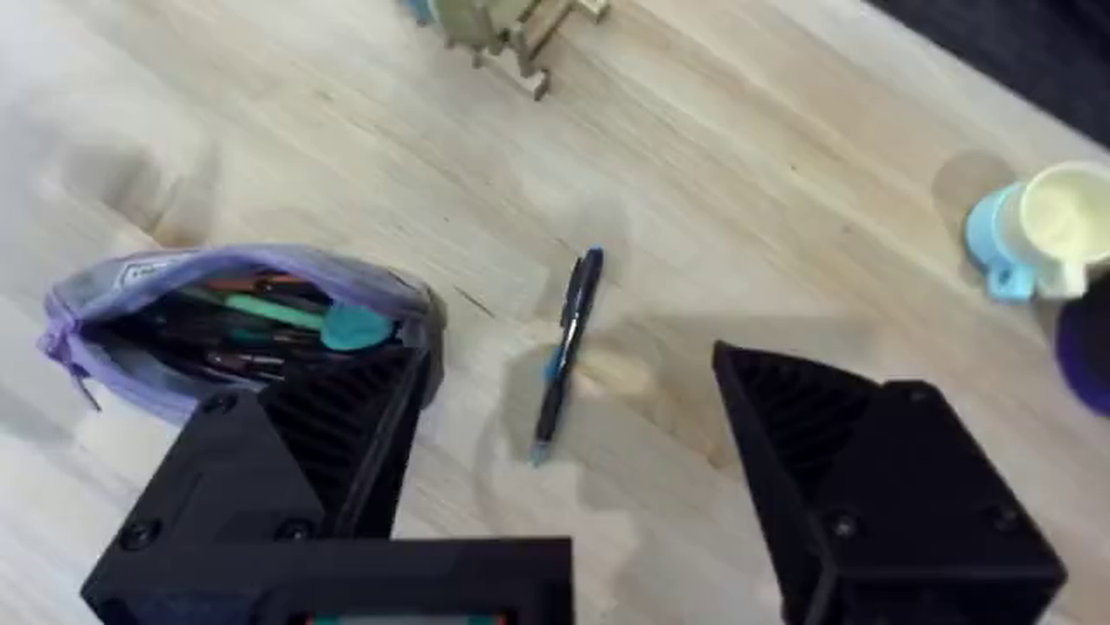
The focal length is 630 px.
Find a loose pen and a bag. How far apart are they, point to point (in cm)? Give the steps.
Loose pen: pixel (568, 348), depth: about 40.9 cm
Bag: pixel (243, 322), depth: about 39.2 cm
Difference in the image plane: about 20.2 cm
Depth difference = 40.9 - 39.2 = 1.7 cm
Straight-line distance = sqrt(difference in the image plane^2 + depth difference^2) = sqrt(20.2^2 + 1.7^2) = 20.3 cm
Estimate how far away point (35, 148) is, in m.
0.439
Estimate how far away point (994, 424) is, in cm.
40.3
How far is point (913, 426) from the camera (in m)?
0.131
